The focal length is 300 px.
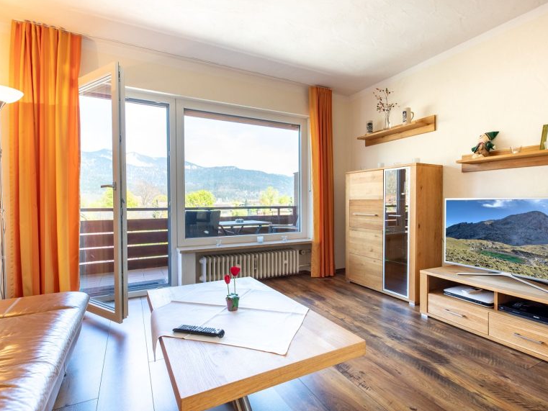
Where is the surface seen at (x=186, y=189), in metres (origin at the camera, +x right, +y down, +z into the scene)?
(-0.98, -0.18, 3.43)

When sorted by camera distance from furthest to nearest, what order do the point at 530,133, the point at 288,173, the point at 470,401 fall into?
the point at 288,173 > the point at 530,133 > the point at 470,401

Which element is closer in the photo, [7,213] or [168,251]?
[7,213]

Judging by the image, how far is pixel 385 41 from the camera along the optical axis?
9.19 ft

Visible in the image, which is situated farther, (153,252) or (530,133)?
(153,252)

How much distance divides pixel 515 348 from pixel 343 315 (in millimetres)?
1219

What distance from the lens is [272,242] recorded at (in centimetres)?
375

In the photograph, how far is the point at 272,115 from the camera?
3887 mm

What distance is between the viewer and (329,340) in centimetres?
125

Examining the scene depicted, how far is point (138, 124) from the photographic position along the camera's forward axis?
324 cm

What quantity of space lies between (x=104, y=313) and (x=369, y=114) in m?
3.75

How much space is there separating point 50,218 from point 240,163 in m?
1.97

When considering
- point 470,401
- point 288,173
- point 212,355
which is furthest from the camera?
point 288,173

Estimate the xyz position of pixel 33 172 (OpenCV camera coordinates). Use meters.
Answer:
(-2.01, -0.28, 2.59)

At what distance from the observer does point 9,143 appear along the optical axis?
2583 mm

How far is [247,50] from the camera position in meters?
3.08

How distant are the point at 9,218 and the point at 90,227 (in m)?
0.60

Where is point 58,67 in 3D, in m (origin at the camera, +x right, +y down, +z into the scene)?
(-1.85, -1.19, 2.66)

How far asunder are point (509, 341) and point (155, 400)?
2282mm

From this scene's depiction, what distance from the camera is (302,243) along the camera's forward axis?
13.1ft

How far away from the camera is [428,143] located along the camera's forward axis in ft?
10.4

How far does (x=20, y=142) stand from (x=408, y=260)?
362 centimetres

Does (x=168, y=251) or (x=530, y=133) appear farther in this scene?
(x=168, y=251)
